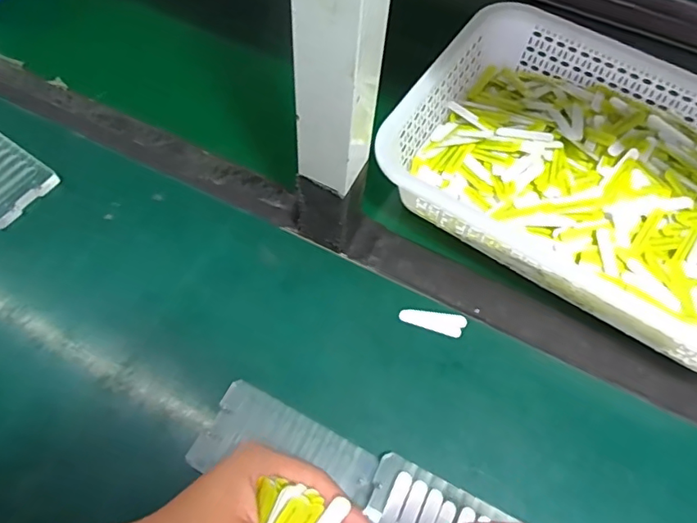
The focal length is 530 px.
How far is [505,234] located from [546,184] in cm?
6.4

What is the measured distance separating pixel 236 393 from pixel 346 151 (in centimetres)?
20.1

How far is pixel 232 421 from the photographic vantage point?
400mm

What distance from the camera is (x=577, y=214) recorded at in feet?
1.467

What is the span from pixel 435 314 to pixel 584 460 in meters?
0.151

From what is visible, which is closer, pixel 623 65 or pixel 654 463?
pixel 654 463

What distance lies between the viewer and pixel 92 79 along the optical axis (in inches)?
32.32

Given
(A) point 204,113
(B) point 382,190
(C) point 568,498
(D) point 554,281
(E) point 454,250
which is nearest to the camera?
(C) point 568,498

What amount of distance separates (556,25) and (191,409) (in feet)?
1.604

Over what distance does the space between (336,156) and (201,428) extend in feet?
0.728

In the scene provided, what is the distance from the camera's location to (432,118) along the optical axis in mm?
500

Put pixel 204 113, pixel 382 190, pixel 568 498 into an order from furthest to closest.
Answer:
1. pixel 204 113
2. pixel 382 190
3. pixel 568 498

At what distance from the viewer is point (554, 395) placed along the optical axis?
416 mm

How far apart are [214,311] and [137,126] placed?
22.4 centimetres

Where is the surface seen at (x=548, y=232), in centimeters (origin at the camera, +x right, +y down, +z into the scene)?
(17.0, -2.5, 45.2)

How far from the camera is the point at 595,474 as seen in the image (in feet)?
1.303

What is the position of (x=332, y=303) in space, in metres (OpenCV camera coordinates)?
(-0.013, 0.035, 0.453)

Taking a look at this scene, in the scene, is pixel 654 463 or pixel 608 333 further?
pixel 608 333

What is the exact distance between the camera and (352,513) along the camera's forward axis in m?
0.310

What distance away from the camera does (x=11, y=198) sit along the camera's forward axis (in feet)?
1.564

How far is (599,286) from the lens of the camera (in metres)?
0.425

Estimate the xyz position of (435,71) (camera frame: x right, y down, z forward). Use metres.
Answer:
(0.079, -0.174, 0.475)

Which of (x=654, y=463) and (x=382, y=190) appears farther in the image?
(x=382, y=190)
